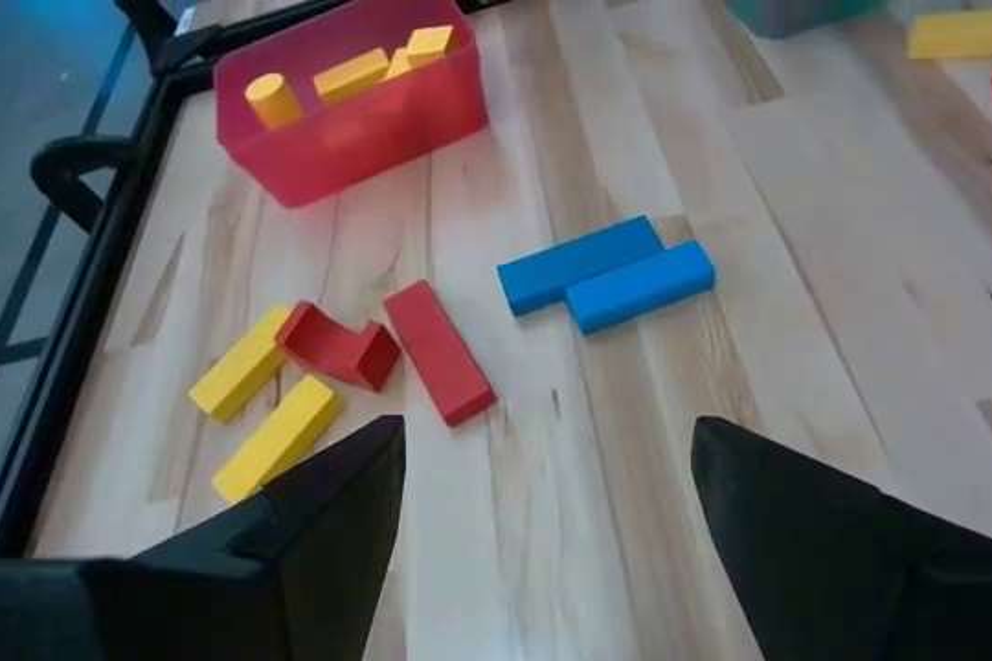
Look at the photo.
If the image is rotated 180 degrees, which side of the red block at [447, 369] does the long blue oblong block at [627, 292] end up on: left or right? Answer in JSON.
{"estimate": "left"}
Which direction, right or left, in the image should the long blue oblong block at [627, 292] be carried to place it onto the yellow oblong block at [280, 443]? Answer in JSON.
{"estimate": "left"}
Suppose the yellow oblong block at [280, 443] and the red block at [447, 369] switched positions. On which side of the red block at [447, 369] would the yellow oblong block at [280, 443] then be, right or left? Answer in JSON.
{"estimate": "right"}
